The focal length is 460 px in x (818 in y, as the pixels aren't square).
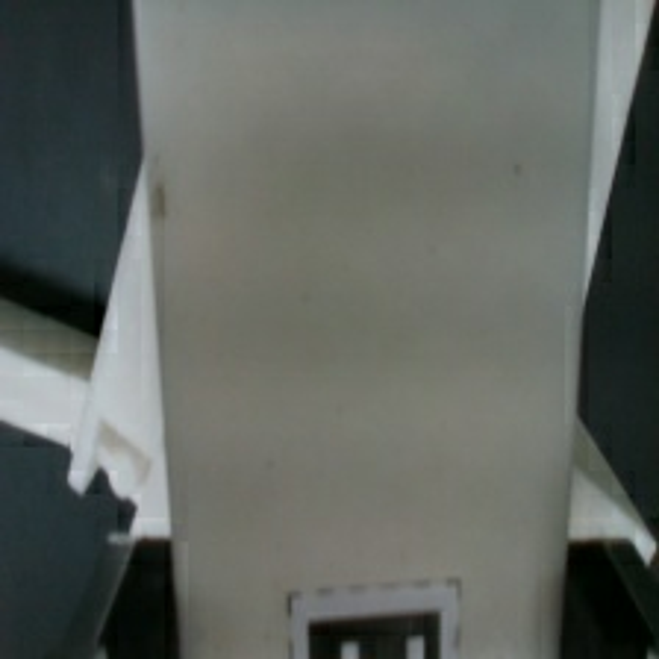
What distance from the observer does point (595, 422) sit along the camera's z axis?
9.49 inches

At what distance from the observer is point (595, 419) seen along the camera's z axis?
0.789 feet

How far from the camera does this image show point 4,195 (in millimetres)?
220

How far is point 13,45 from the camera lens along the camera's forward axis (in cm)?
21.2

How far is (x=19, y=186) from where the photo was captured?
0.719 feet

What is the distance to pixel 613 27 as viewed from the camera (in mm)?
187

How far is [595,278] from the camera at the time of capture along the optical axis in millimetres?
229

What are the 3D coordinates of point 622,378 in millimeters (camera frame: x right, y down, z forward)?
(147, 15, 238)

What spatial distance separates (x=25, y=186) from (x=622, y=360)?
295mm

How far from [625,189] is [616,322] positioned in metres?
0.037

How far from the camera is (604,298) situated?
0.759 feet

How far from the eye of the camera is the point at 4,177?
21.9 centimetres

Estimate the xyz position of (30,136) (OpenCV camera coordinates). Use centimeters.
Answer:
(-14.1, -4.9, 21.6)

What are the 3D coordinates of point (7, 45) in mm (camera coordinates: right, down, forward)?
(-150, -72, 212)

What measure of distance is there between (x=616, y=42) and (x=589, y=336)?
83mm
